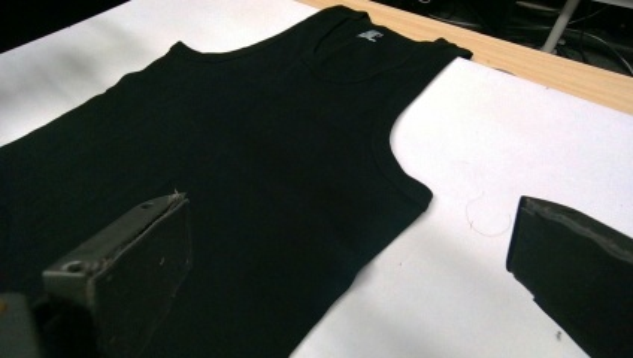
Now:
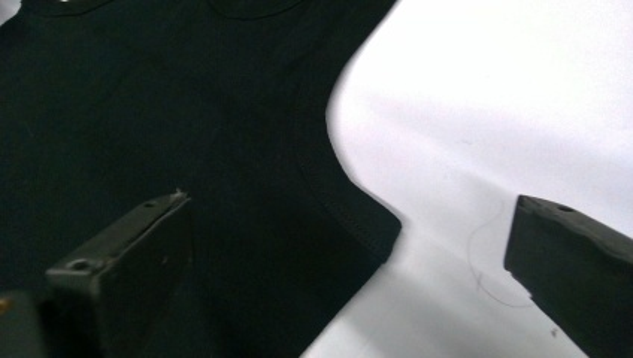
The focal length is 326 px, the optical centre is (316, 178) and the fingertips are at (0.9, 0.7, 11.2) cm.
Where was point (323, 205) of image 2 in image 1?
[391, 182]
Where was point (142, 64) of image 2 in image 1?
[267, 98]
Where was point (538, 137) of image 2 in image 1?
[504, 163]
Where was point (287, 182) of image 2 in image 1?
[369, 170]
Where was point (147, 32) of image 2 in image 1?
[267, 79]
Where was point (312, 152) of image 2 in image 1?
[383, 157]
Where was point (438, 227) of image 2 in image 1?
[449, 199]
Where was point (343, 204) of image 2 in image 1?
[402, 183]
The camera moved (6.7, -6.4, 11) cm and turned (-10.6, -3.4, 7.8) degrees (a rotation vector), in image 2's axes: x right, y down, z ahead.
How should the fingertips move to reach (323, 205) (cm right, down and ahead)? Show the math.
Match in image 1: (391, 182)
Lens distortion: small
Without the rotation = (391, 182) rotated by (10.6, 3.4, -7.8) degrees = (409, 109)
Disparity in y = 109 - 205 = -96 px
Pixels from centre = 109 - 178 = -69 px
Depth = (focal length × move down - pixels from centre × move ahead) / disparity = (326 × (-6.4) - (-69) × 11) / (-96) = (-2086.4 - (-759)) / (-96) = -1327.4 / (-96) = 13.8 cm
Right of the camera = (x - centre x) × depth / focal length = (323 - 316) × 13.8 / 326 = 0.3 cm
Down from the camera = (y - centre y) × depth / focal length = (205 - 178) × 13.8 / 326 = 1.1 cm
From the fingertips = (right, down, depth) - fingertips = (0.3, 1.1, 13.8) - (0.9, 0.7, 11.2) = (-0.6, 0.4, 2.6) cm
Between the fingers? no
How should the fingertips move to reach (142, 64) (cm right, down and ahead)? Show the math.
Match in image 1: (267, 98)
Lens distortion: small
Without the rotation = (267, 98) rotated by (10.6, 3.4, -7.8) degrees = (269, 38)
Disparity in x = 269 - 142 = 127 px
Pixels from centre = 269 - 316 = -47 px
Depth = (focal length × move right - pixels from centre × move ahead) / disparity = (326 × 6.7 - (-47) × 11) / 127 = (2184.2 - (-517)) / 127 = 2701.2 / 127 = 21.3 cm
Right of the camera = (x - centre x) × depth / focal length = (142 - 316) × 21.3 / 326 = -11.4 cm
Down from the camera = (y - centre y) × depth / focal length = (64 - 178) × 21.3 / 326 = -7.4 cm
From the fingertips = (right, down, depth) - fingertips = (-11.4, -7.4, 21.3) - (0.9, 0.7, 11.2) = (-12.3, -8.1, 10.1) cm
Between the fingers? no
